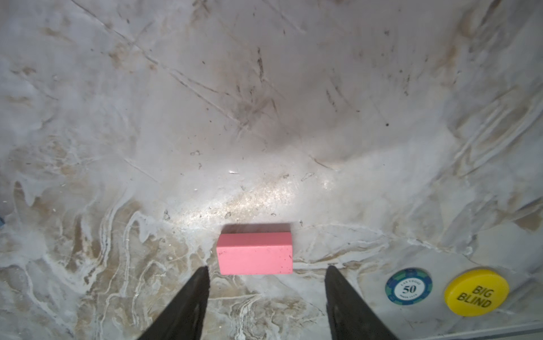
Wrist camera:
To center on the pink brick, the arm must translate left.
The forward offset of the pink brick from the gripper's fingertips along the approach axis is 1.7 inches.
